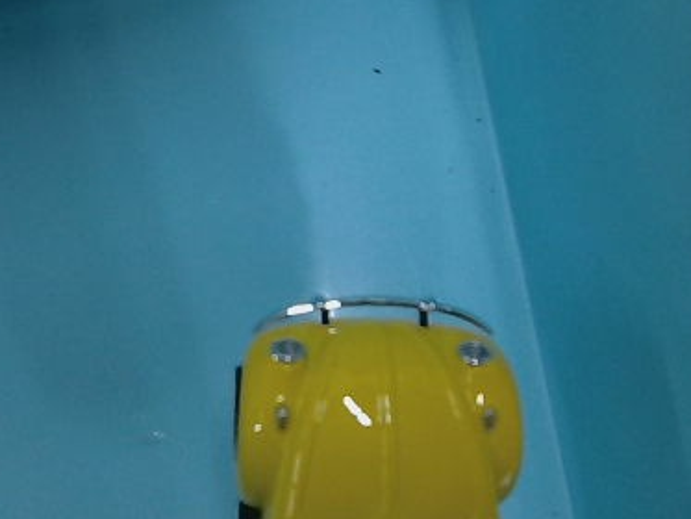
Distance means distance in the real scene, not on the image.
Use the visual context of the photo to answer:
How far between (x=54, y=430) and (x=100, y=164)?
0.233 feet

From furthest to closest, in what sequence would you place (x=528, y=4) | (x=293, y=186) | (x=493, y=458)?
(x=293, y=186)
(x=528, y=4)
(x=493, y=458)

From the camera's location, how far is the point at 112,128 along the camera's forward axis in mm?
212

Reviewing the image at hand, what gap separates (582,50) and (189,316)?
0.386ft

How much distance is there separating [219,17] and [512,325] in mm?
118

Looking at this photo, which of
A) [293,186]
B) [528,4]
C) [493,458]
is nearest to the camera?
[493,458]

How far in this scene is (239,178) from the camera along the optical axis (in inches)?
8.76

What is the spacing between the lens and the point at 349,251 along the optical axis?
0.23 m

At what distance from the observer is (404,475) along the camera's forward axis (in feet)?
0.39

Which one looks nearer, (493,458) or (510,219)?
(493,458)

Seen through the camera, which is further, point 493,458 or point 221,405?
point 221,405

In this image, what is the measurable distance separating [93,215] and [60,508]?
78 mm

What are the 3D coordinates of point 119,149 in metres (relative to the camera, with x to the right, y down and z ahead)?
(-0.058, -0.028, 0.214)

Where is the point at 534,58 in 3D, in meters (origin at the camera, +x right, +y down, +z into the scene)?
(0.045, -0.048, 0.205)

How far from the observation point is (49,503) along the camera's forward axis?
0.23 m

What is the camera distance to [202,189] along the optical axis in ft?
0.72

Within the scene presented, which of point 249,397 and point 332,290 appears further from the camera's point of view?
point 332,290

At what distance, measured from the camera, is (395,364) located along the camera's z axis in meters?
0.13

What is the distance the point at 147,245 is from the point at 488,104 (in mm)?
99

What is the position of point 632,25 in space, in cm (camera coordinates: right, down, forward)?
(5.6, -4.6, 16.8)

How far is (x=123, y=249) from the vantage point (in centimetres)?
21.9

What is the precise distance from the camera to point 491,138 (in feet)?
0.77

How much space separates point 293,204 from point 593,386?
92 mm
